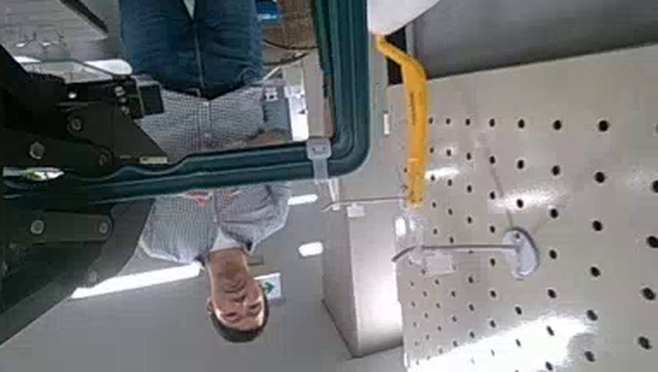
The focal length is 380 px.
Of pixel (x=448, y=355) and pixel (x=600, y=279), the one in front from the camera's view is pixel (x=600, y=279).
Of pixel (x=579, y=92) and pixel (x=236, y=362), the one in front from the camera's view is pixel (x=579, y=92).
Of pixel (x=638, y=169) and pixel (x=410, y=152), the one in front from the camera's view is pixel (x=638, y=169).
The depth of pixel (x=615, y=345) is 8.7 inches.
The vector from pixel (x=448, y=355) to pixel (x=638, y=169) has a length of 11.4 inches.
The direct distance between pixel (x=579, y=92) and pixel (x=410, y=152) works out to 4.0 inches.
